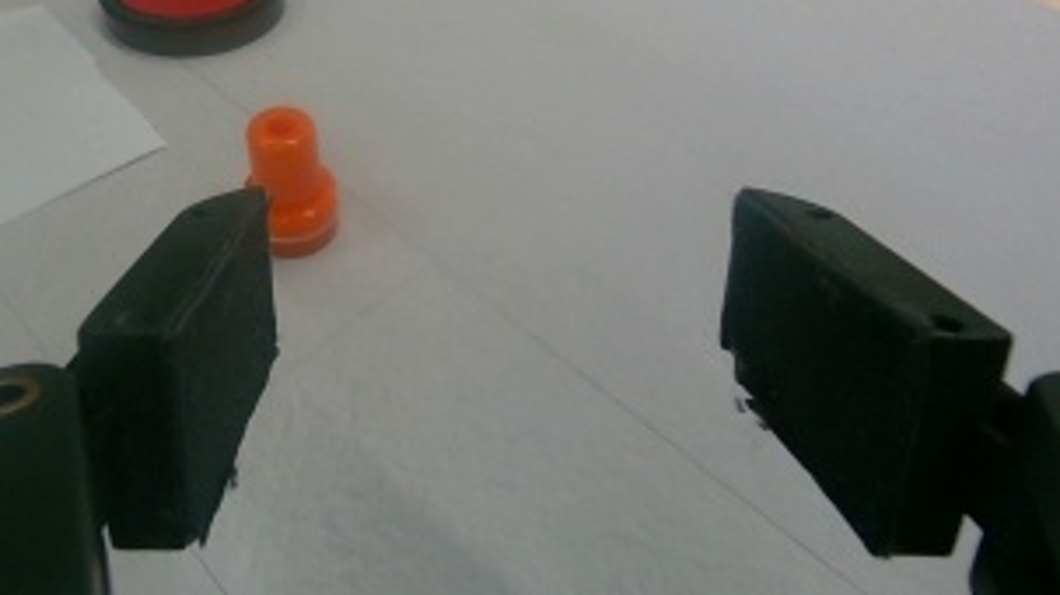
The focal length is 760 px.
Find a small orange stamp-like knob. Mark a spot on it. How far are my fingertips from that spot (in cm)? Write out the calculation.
Where the fingertips would meet: pixel (492, 243), depth ≈ 11.2 cm
Small orange stamp-like knob: pixel (292, 173), depth ≈ 19.4 cm
Forward = object depth - fingertip depth = 19.4 - 11.2 = 8.2 cm
Right of the fingertips ≈ -4.4 cm
Down from the fingertips ≈ -1.3 cm
Distance = √(forward² + right² + down²) = √(8.2² + (-4.4)² + (-1.3)²) = 9.4 cm
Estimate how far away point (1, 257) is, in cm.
20.7
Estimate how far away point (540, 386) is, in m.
0.186
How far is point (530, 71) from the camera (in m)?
0.277
